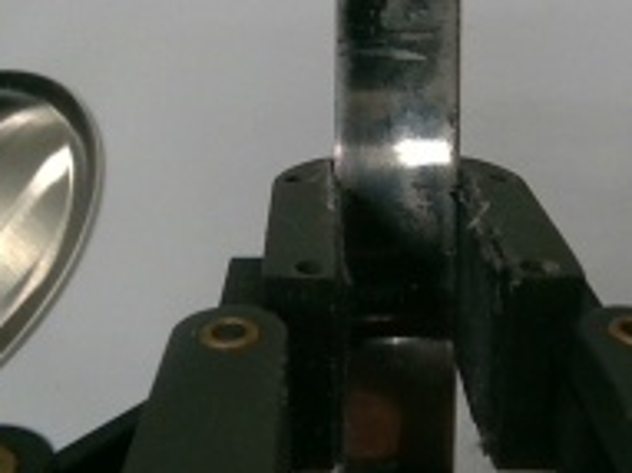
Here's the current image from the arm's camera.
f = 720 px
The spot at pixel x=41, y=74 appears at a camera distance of 27.0 cm.
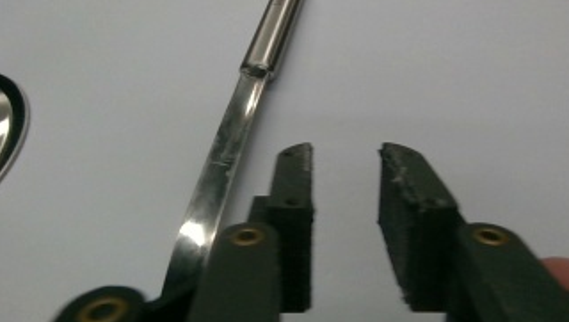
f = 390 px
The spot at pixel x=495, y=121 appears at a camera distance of 19.4 cm.
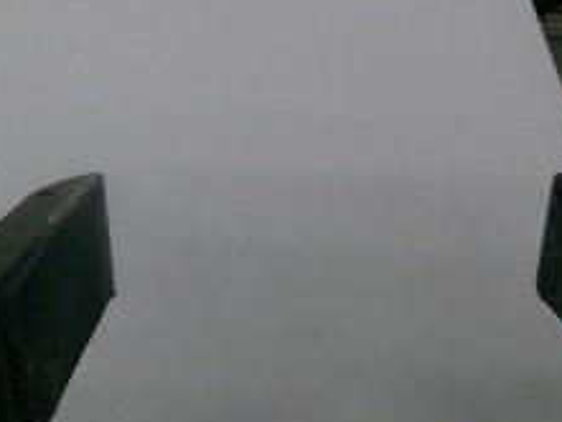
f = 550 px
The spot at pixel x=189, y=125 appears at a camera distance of 18.1 cm.
